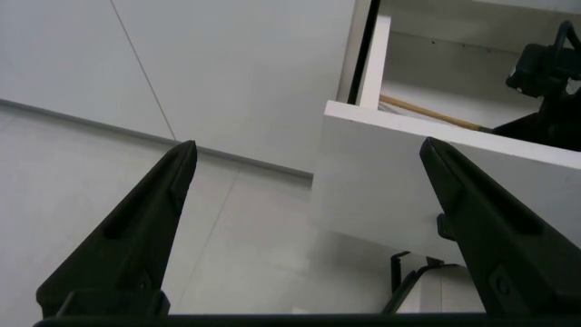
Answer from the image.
[request] Measure the straight-line distance from the tiled floor at (x=227, y=236) to the spot at pixel (x=176, y=133). Answer in mm. Number only.
[reply] 290
[request] Please give distance of the spot at pixel (x=329, y=296) from the spot at pixel (x=458, y=35). Answer in mm. Number only.
[reply] 589
[request] Work out how far the tiled floor at (x=227, y=236) is from the camera's viewpoint. Answer in mm. Number only.
[reply] 731
[request] Distance of the spot at pixel (x=329, y=296) from the lens (mm)? Number only.
[reply] 654
